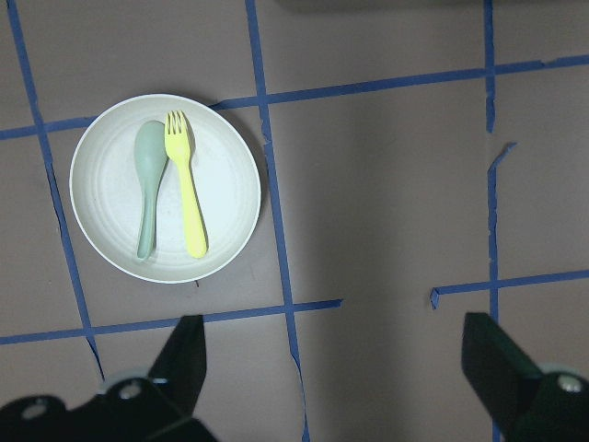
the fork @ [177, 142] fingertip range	342 mm
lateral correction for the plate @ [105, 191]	left
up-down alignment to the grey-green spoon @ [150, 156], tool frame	43 mm up
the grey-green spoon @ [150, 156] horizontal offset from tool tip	178 mm to the left
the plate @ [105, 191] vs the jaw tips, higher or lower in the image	higher
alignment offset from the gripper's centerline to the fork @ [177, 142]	148 mm to the left / 58 mm up
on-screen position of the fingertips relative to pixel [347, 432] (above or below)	above
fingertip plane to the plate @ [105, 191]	313 mm
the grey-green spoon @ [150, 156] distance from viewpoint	453 mm
